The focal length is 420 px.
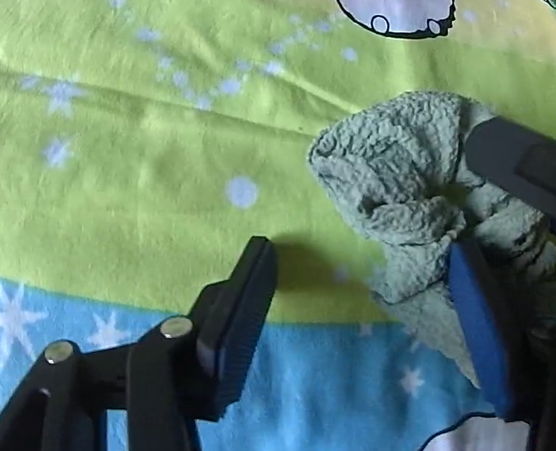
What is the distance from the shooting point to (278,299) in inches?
5.13

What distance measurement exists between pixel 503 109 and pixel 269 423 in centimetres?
15.9

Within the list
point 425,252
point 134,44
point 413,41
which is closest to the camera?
point 425,252

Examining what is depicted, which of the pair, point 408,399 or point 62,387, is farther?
point 408,399

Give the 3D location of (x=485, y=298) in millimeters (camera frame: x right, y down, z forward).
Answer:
(46, 18, 87)

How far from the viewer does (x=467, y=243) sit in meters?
0.109

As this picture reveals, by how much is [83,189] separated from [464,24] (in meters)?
0.183

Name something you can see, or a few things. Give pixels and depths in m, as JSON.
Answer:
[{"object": "cartoon-print bedsheet", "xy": [95, 80], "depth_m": 0.133}, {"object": "green cloth", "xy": [422, 202], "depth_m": 0.119}]

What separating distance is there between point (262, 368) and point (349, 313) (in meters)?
0.033

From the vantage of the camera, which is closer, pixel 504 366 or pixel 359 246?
pixel 504 366

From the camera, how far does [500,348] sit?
0.072m

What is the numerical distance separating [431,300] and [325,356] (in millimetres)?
38

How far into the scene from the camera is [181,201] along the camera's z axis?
130 millimetres

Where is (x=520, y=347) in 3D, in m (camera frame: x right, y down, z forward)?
(0.046, 0.027, 0.071)

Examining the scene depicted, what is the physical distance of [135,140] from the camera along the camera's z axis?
131mm

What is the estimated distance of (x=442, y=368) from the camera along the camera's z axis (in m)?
0.134

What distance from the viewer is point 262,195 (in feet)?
0.440

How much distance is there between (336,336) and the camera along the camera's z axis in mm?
131
